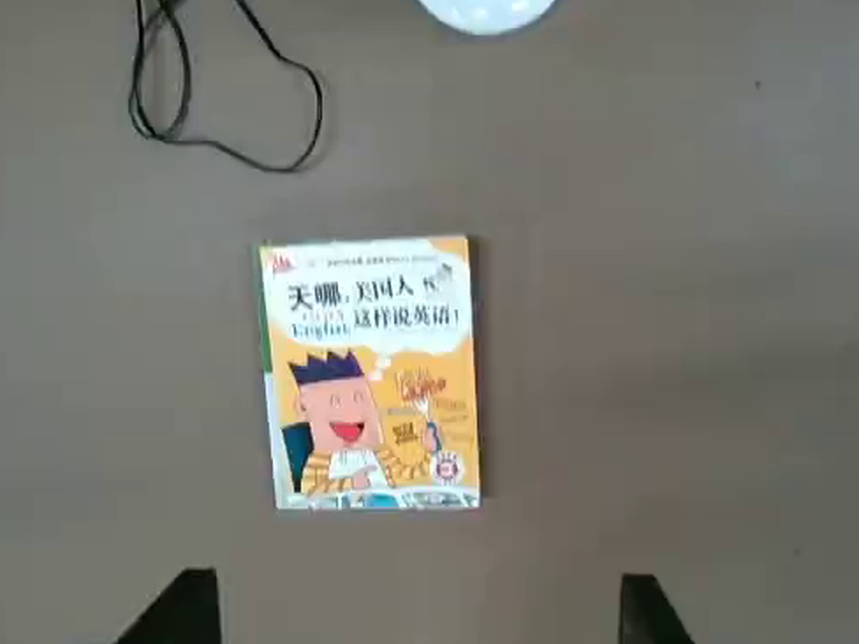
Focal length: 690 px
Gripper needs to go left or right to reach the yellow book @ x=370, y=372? left
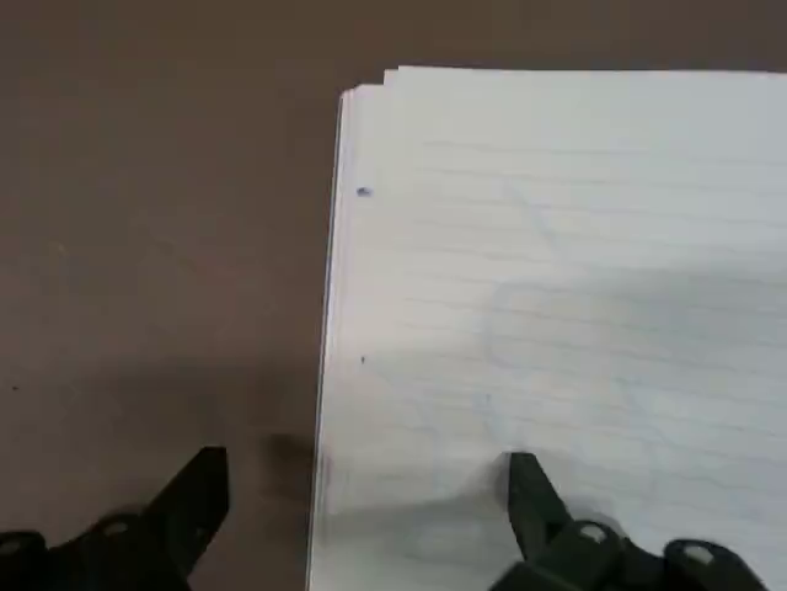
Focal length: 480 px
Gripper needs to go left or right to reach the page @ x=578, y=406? right
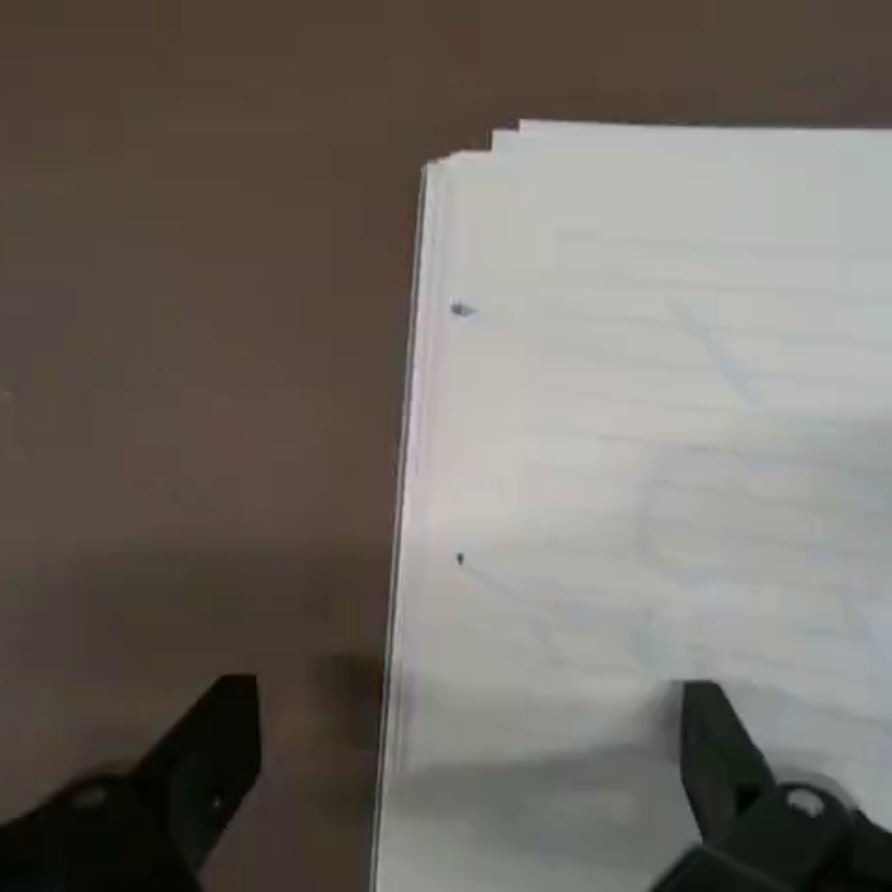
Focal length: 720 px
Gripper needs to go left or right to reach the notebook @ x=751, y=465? right
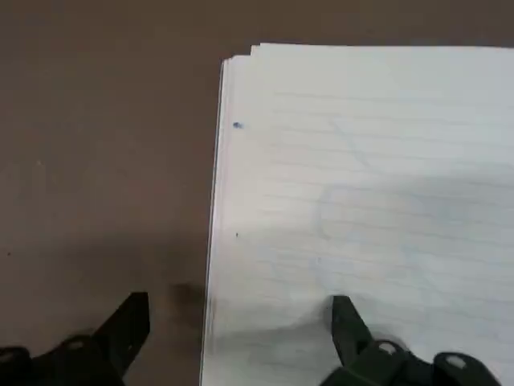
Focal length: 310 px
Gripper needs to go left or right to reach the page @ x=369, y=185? right
